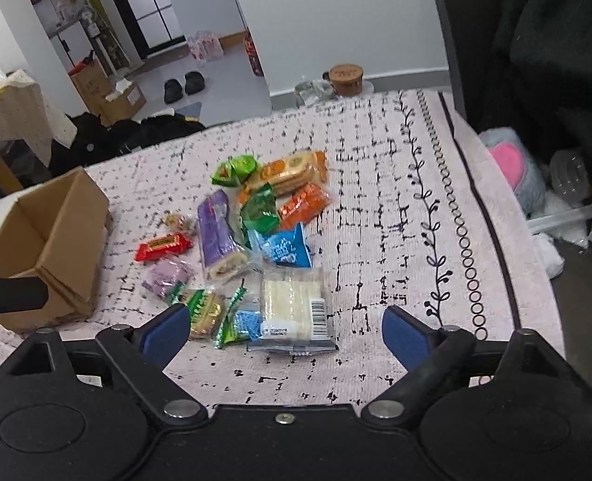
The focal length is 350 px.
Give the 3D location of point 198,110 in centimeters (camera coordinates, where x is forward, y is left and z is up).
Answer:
(171.7, 52.2, 69.5)

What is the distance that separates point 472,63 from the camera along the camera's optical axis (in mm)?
306

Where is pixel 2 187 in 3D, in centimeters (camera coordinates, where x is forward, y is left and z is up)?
(93.7, 108.8, 18.3)

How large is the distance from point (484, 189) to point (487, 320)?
134 mm

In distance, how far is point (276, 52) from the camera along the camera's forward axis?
51.85 inches

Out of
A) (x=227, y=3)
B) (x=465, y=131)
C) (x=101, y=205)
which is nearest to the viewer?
(x=465, y=131)

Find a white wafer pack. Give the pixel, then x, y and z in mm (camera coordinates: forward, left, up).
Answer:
(294, 305), at (275, 1, -52)

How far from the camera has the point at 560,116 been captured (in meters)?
0.222

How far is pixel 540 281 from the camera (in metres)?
0.219

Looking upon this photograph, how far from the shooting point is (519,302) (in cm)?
22.1

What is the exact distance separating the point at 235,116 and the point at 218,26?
1.262 m

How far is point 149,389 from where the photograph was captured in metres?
0.061

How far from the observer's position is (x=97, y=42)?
94.33 inches

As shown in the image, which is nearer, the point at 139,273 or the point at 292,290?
the point at 292,290

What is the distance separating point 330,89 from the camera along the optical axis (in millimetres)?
1284

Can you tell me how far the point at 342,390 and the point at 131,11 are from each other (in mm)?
3548

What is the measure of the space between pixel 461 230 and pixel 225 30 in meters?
2.620

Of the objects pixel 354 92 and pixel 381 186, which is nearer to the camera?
pixel 381 186
